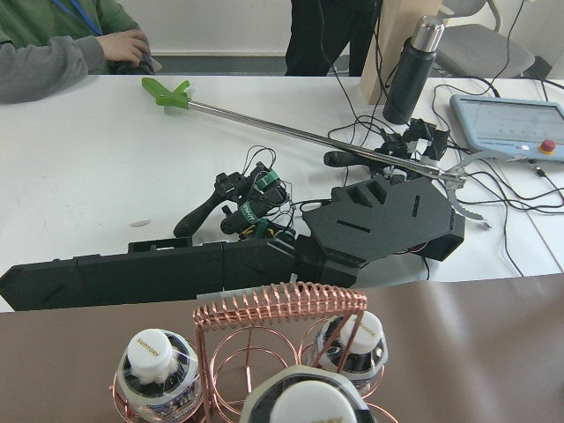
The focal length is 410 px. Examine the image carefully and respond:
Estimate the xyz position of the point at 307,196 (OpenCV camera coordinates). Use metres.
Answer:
(0.054, -0.036, 0.871)

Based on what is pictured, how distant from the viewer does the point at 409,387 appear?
22.66 inches

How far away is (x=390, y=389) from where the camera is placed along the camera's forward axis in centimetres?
56.9

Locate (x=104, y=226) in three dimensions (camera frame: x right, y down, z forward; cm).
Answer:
(-34.0, 2.3, 78.4)

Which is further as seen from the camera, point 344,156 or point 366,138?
point 366,138

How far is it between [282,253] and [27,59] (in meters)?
0.805

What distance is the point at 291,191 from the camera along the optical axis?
0.864 m

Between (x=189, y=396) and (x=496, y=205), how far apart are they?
0.759 meters

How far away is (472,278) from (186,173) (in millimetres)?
614

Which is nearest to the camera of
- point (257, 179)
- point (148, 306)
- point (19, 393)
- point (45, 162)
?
point (19, 393)

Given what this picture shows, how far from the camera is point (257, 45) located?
2.375 meters

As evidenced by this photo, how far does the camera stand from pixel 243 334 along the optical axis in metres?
0.584

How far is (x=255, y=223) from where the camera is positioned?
2.337 feet

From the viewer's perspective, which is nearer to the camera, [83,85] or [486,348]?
[486,348]

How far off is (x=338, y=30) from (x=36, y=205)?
0.915 m

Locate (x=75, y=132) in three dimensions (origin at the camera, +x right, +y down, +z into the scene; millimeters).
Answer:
(-468, -184, 926)

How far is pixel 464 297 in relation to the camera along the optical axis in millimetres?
682

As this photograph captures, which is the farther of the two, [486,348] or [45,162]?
[45,162]

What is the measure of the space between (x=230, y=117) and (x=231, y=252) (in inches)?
18.51

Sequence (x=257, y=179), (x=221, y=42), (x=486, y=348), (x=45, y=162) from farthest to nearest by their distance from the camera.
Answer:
(x=221, y=42), (x=45, y=162), (x=257, y=179), (x=486, y=348)

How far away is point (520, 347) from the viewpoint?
638 millimetres

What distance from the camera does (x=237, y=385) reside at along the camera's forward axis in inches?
21.16

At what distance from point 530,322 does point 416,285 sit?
0.641ft
